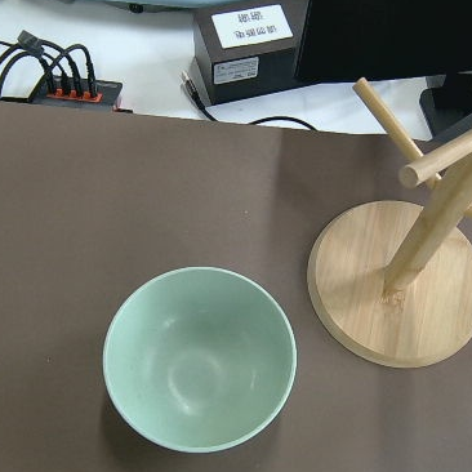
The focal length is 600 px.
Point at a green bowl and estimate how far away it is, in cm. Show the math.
Position in the image: (200, 344)
Edges: (103, 359), (295, 359)
Size in the image = 295 - 103 = 192 px
Actual size ≈ 13.3 cm
Distance from the camera = focal length × actual size / size in the image = 600 × 13.3 / 192 = 41.6 cm
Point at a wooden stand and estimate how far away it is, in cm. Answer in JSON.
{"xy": [395, 274], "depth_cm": 47.1}
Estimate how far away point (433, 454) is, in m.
0.453
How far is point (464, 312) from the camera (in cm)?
49.0
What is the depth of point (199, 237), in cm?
51.4
